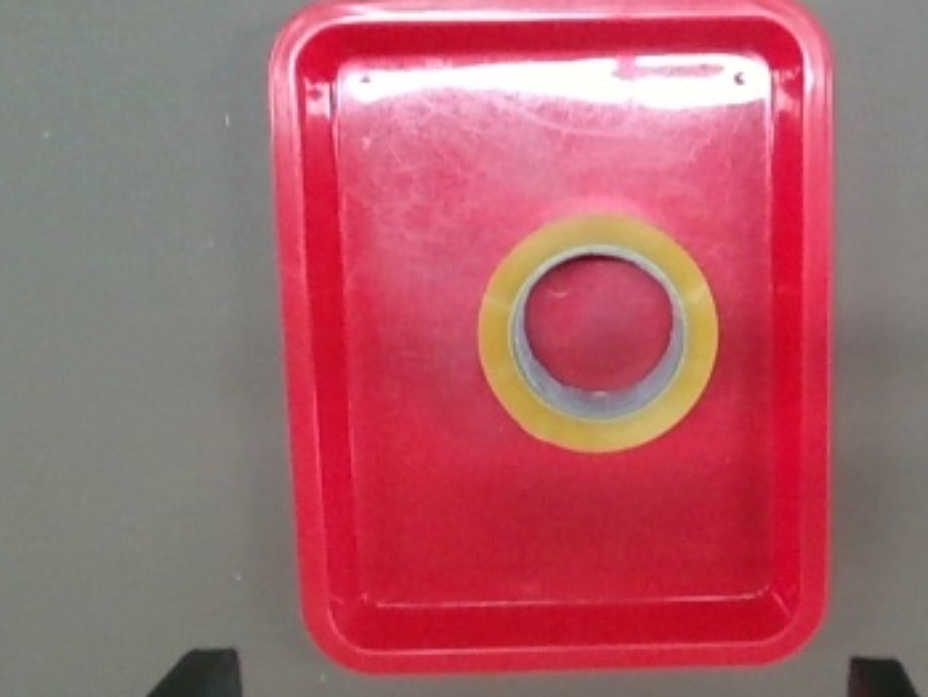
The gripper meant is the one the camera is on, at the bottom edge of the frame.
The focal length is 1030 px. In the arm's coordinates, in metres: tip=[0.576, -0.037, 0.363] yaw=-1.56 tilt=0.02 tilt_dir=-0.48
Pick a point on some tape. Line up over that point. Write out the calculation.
Tape: at (570, 416)
Where the gripper would land: (586, 353)
Error right in the image ≈ -0.007 m
Error up in the image ≈ -0.023 m
Image right, in the arm's axes = (cos(yaw), sin(yaw)) = (cos(-1.56), sin(-1.56)) = (0.011, -1.000)
Image up, in the arm's axes = (-sin(yaw), cos(yaw)) = (1.000, 0.011)
Move = error right × image right + error up × image up = -0.007 × (0.011, -1.000) + (-0.023) × (1.000, 0.011) = (-0.023, 0.007) m
New position = tip + move = (0.576, -0.037) + (-0.023, 0.007) = (0.553, -0.030) m
Length of the move = √((-0.023)² + 0.007²) = 0.024 m
Already lined up (within 0.02 m)? 0.024 ≥ 0.02, so no
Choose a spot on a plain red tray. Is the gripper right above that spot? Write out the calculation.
Plain red tray: at (445, 129)
Where the gripper would land: (586, 353)
Error right in the image ≈ -0.069 m
Error up in the image ≈ 0.114 m
Image right, in the arm's axes = (cos(yaw), sin(yaw)) = (cos(-1.56), sin(-1.56)) = (0.011, -1.000)
Image up, in the arm's axes = (-sin(yaw), cos(yaw)) = (1.000, 0.011)
Move = error right × image right + error up × image up = -0.069 × (0.011, -1.000) + 0.114 × (1.000, 0.011) = (0.113, 0.070) m
New position = tip + move = (0.576, -0.037) + (0.113, 0.070) = (0.689, 0.033) m
Length of the move = √(0.113² + 0.070²) = 0.133 m
Lined up (within 0.02 m)? 0.133 ≥ 0.02, so no
